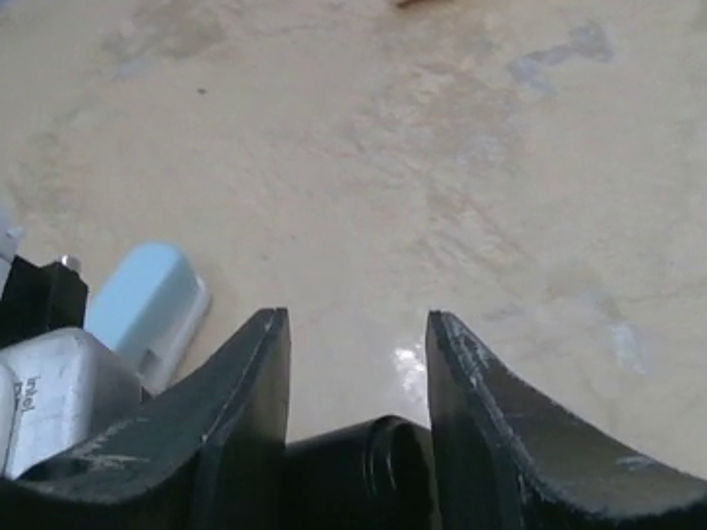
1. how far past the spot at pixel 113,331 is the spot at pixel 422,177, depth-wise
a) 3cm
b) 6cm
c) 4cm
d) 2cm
b) 6cm
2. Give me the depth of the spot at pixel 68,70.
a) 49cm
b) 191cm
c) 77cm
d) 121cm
a) 49cm
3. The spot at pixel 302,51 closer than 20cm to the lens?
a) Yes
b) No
b) No
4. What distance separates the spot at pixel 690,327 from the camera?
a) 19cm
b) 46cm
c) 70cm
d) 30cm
d) 30cm
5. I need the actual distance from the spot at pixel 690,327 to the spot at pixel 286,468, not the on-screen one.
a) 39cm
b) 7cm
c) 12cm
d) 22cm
d) 22cm
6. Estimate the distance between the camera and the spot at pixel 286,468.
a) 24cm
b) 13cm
b) 13cm
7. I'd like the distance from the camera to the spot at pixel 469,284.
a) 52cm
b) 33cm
b) 33cm
